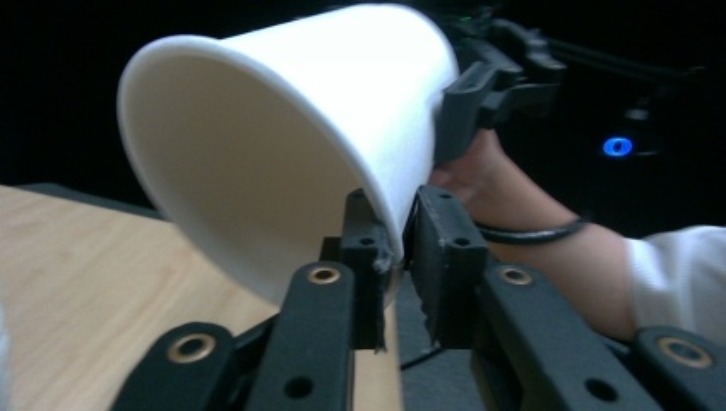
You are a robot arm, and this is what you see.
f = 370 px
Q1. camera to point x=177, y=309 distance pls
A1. Its depth is about 1.1 feet.

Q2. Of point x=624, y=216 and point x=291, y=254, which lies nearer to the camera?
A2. Point x=291, y=254 is in front.

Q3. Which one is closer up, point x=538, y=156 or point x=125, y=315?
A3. That's point x=125, y=315.

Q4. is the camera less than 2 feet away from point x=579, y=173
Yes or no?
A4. no

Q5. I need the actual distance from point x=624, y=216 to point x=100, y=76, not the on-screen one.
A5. They're about 6.3 feet apart.

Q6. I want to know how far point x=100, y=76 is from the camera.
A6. 4.0 feet from the camera.

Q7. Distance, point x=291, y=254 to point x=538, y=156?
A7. Looks like 4.4 feet.

